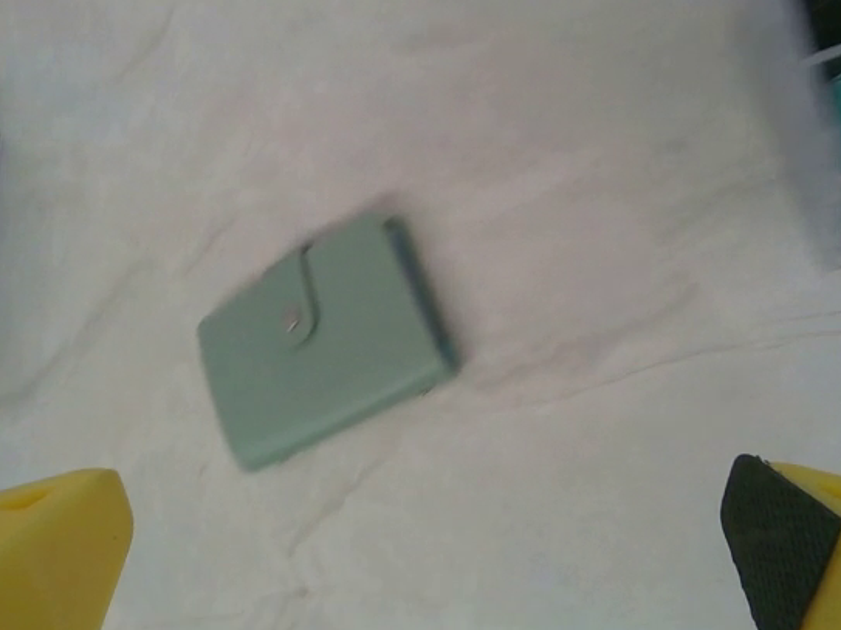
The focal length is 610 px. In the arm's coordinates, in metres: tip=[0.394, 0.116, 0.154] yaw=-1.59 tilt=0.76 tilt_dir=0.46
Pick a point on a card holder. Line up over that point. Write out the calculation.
Card holder: at (327, 336)
Spot straight below the gripper: (584, 435)
Offset right in the picture ≈ -0.100 m
Offset up in the picture ≈ 0.038 m
Picture right, in the arm's axes = (cos(yaw), sin(yaw)) = (cos(-1.59), sin(-1.59)) = (-0.019, -1.000)
Picture up, in the arm's axes = (-sin(yaw), cos(yaw)) = (1.000, -0.019)
Move = offset right × picture right + offset up × picture up = -0.100 × (-0.019, -1.000) + 0.038 × (1.000, -0.019) = (0.040, 0.099) m
Target = tip + move = (0.394, 0.116) + (0.040, 0.099) = (0.434, 0.215) m
Length of the move = √(0.040² + 0.099²) = 0.107 m
Lined up already (within 0.02 m)? 0.107 ≥ 0.02, so no
